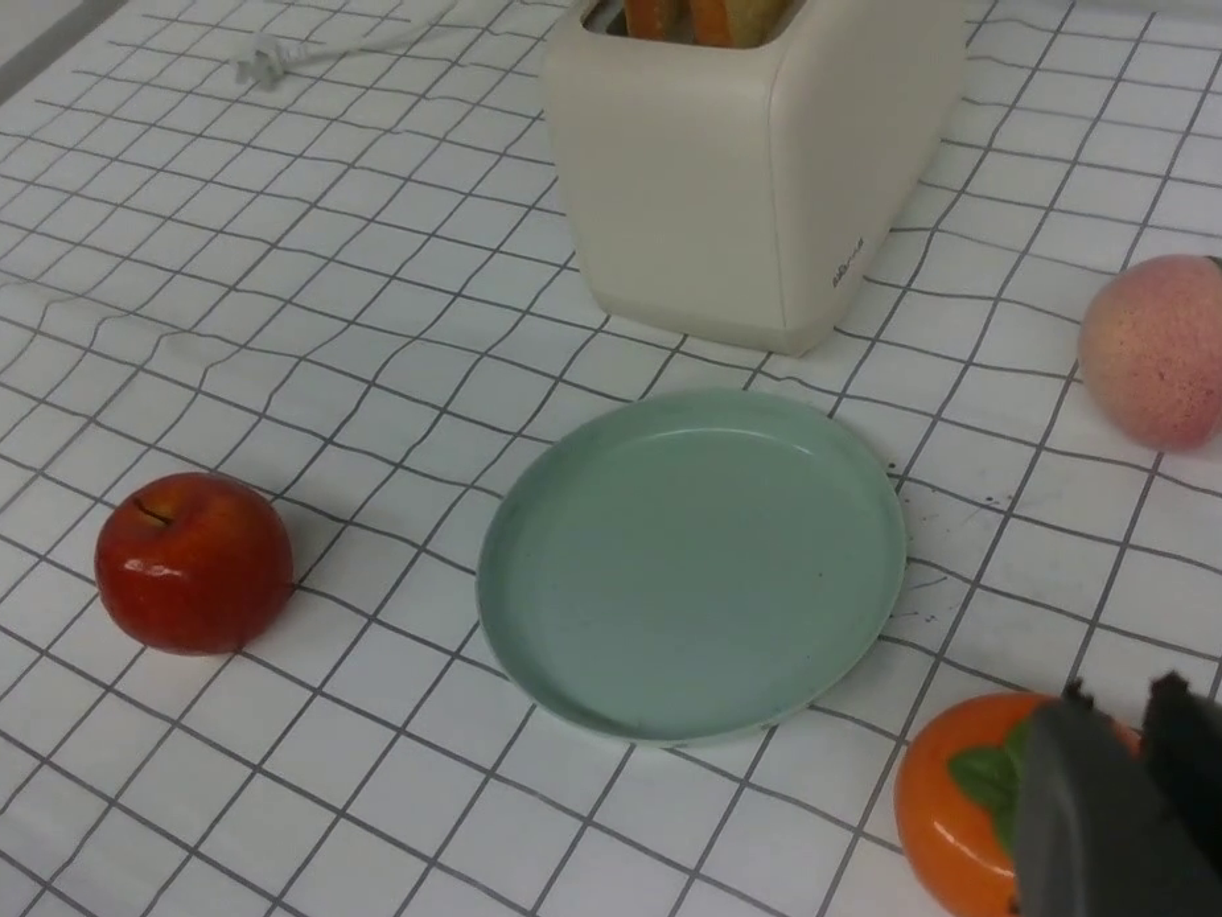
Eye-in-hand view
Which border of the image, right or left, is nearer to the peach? right
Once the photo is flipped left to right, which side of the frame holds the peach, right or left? left
